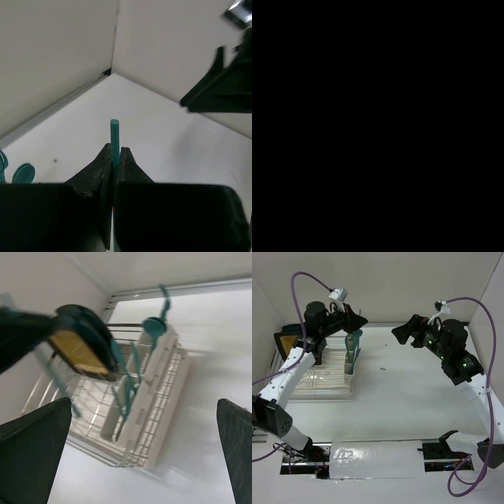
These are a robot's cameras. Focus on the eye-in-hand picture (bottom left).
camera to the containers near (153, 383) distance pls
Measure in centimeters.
About 48.7 centimeters.
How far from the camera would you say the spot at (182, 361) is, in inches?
It's roughly 22.6 inches from the lens.
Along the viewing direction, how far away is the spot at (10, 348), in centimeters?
About 28.1 centimeters from the camera.
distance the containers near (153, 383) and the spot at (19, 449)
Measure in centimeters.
Straight line: 40.1 centimeters.
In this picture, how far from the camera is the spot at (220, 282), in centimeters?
Looks like 66.8 centimeters.
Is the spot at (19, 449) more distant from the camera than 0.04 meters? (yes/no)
Yes
